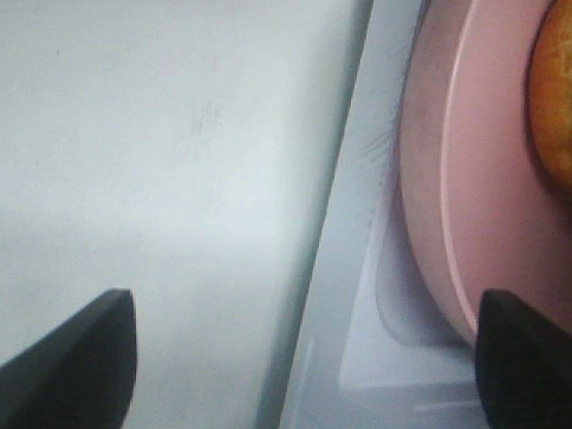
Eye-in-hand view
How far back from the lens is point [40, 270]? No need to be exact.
20 cm.

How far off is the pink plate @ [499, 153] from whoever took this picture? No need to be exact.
25 cm.

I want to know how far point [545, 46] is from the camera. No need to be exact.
24 cm.

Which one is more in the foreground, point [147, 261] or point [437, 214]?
Point [437, 214].

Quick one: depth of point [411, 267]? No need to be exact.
23 cm.

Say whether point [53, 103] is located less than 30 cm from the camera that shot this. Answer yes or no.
Yes.

